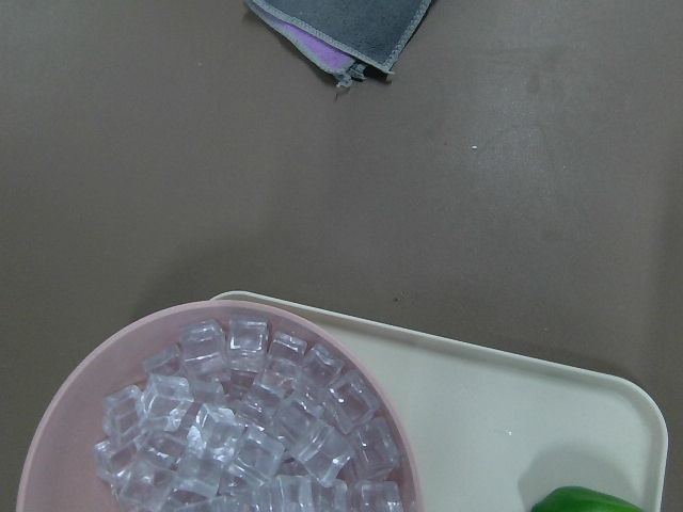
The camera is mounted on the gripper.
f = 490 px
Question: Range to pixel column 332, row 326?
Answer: The depth is 34.0 centimetres.

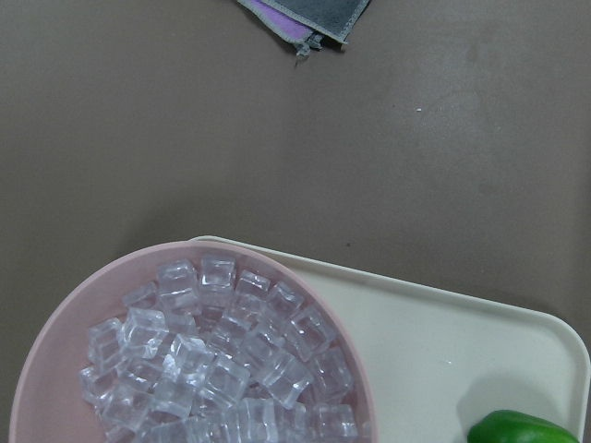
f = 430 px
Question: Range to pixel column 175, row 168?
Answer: The depth is 36.1 centimetres.

